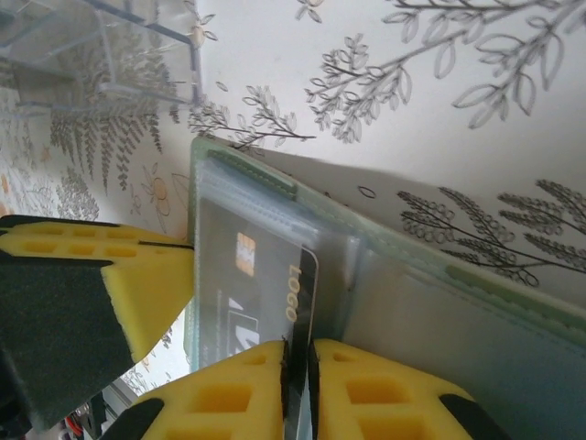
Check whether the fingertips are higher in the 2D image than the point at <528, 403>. yes
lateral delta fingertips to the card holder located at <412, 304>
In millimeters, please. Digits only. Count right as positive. 27
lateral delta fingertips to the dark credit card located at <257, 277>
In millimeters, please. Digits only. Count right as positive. -12
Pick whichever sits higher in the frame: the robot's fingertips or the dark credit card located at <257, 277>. the dark credit card located at <257, 277>
